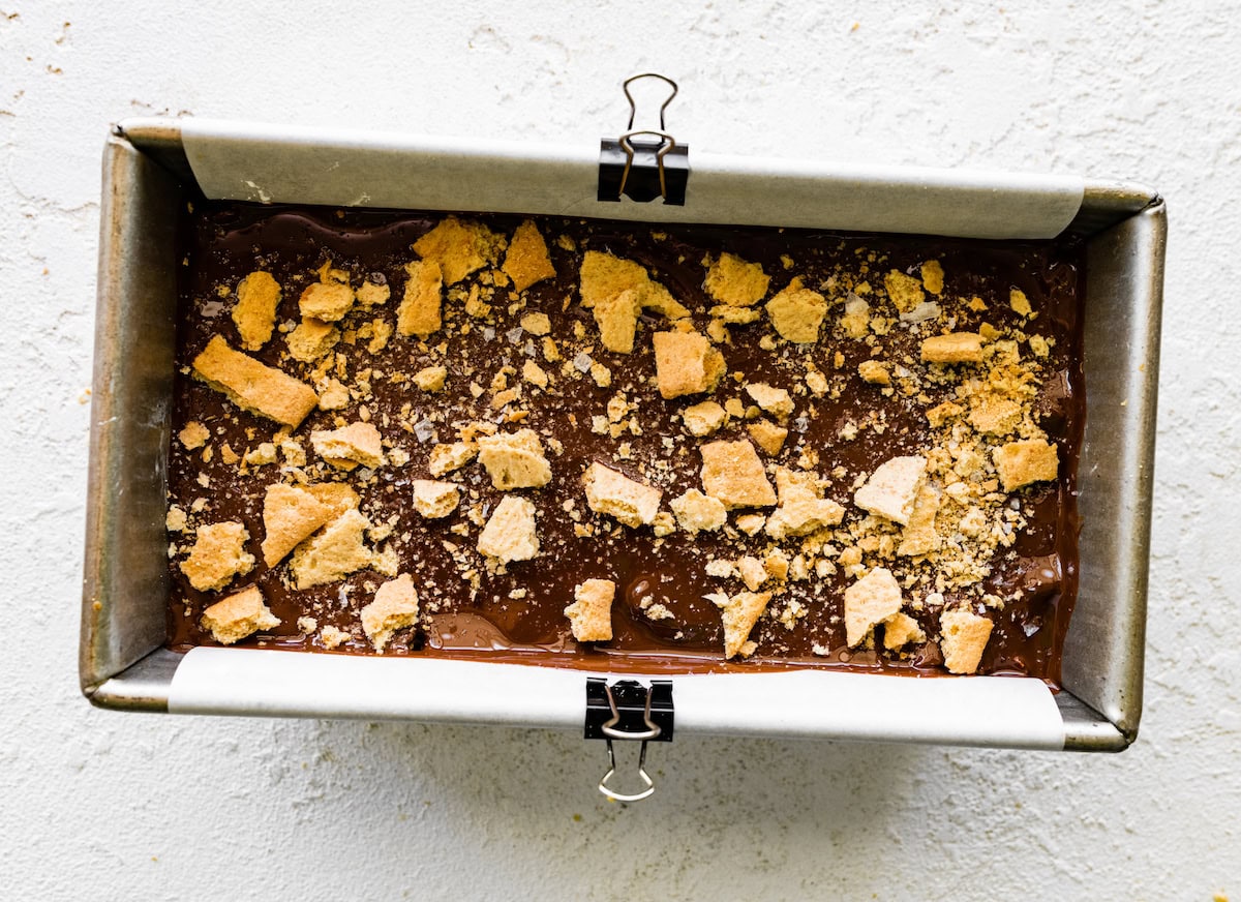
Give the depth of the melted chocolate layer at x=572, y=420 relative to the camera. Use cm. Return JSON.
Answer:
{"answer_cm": 25.9}
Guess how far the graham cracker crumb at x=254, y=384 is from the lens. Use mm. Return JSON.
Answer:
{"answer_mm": 253}
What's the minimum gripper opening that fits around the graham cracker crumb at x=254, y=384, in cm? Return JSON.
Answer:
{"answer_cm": 1.1}
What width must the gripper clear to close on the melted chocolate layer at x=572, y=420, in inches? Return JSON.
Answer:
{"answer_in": 4.1}
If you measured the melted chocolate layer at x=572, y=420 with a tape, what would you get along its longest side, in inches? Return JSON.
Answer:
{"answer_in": 8.4}
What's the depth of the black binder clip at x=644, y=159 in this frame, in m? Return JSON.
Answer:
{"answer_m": 0.237}
